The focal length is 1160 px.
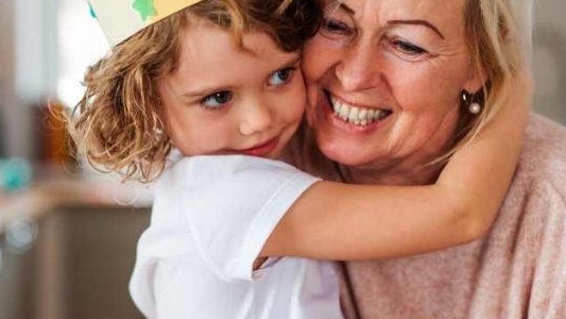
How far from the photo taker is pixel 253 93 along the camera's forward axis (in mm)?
1251

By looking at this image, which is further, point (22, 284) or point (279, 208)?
point (22, 284)

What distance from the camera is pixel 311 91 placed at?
134 centimetres

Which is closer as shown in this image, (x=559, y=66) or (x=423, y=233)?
(x=423, y=233)

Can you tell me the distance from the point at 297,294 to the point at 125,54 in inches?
12.5

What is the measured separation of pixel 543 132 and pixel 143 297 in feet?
1.71

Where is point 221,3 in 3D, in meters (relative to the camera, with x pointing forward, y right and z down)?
(1.21, -0.06, -0.16)

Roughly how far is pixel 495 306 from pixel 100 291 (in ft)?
11.8

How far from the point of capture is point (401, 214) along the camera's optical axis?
1216 millimetres

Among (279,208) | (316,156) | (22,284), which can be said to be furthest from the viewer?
(22,284)

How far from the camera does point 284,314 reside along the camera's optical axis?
49.1 inches

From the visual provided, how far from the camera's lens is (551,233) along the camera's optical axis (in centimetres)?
132

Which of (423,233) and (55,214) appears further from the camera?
(55,214)

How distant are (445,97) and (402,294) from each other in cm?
25

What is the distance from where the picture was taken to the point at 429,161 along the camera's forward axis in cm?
145

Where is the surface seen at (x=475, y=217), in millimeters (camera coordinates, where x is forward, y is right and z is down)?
(1247, 204, 62)

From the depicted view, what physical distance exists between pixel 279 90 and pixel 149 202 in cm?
299

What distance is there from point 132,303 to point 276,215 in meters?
3.57

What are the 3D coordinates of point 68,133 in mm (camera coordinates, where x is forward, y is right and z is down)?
(1408, -261, -32)

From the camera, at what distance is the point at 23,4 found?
5189 millimetres

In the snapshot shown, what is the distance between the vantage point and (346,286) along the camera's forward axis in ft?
4.73

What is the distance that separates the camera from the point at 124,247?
4.74 metres

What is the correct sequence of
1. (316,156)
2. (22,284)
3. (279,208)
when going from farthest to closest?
(22,284)
(316,156)
(279,208)
